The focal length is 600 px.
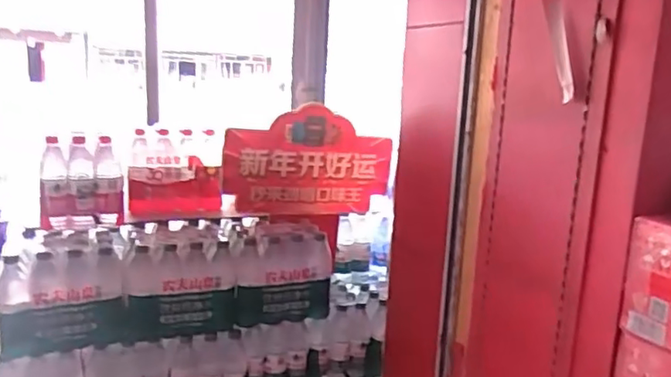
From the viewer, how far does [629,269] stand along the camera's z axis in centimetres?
91.6

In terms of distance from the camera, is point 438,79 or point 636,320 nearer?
point 636,320

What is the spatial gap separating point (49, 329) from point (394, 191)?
2.918 ft

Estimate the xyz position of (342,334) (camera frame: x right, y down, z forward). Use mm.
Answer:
(19, 377, 1533)

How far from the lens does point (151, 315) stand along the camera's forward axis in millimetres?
1301

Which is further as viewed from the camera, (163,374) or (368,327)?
(368,327)

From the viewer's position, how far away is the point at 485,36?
1.162 meters

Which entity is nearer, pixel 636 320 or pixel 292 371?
pixel 636 320

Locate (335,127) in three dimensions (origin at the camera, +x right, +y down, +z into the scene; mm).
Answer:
(-1, -150, 1477)

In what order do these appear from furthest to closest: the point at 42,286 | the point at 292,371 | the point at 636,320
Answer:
the point at 292,371 > the point at 42,286 > the point at 636,320

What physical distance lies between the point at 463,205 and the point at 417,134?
35.0 centimetres

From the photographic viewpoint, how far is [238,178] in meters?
1.466

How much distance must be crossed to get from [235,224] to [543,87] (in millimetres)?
822

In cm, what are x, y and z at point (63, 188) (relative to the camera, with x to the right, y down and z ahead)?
(-59.9, -0.1, 131.0)

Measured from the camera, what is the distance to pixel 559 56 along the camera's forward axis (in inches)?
39.49

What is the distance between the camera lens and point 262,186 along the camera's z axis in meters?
1.483

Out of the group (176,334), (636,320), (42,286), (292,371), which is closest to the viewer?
(636,320)

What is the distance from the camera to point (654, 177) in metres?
0.978

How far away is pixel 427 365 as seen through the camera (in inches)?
66.07

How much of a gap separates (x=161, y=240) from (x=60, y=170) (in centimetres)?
26.6

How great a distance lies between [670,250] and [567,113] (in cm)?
27.5

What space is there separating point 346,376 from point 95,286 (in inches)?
26.74

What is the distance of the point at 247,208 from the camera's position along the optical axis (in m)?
1.510
